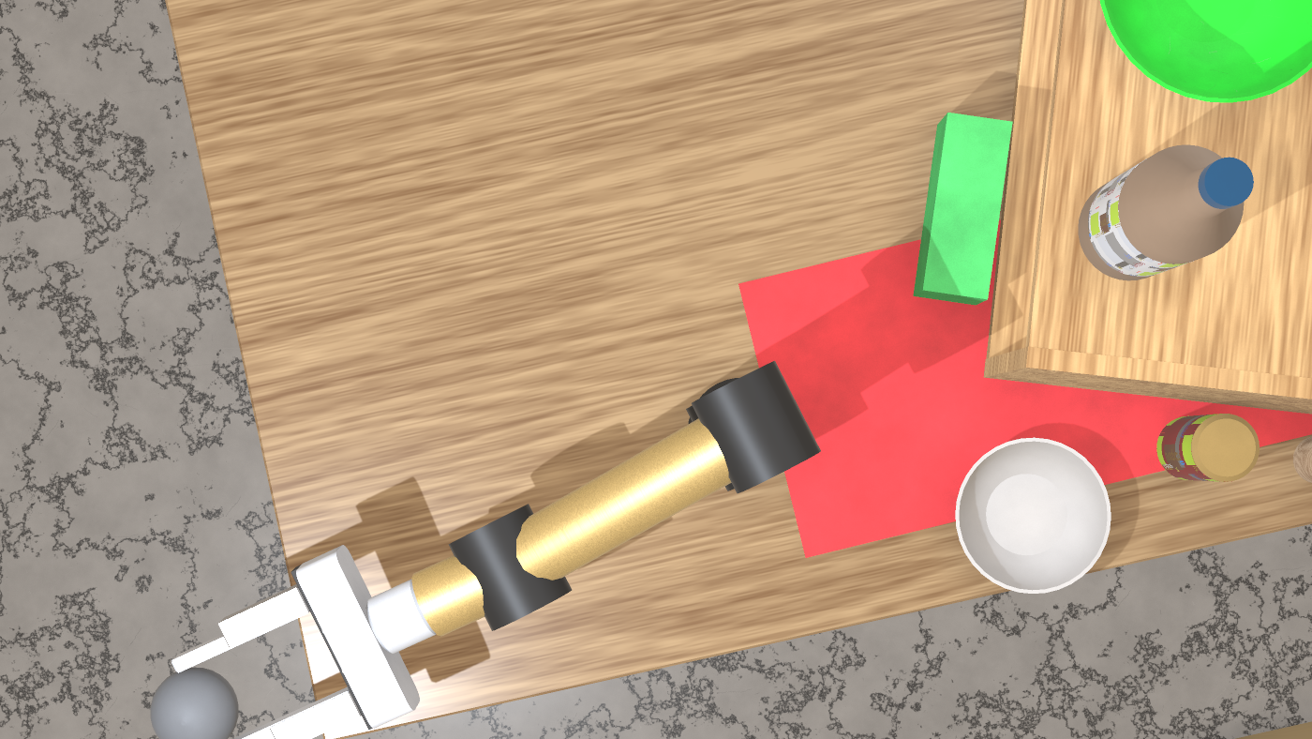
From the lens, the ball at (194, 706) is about 1.76 metres away.
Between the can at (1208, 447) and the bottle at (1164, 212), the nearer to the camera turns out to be the bottle.
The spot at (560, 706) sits 2.84 metres from the camera.
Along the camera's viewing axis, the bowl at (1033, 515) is 1.93 metres out.
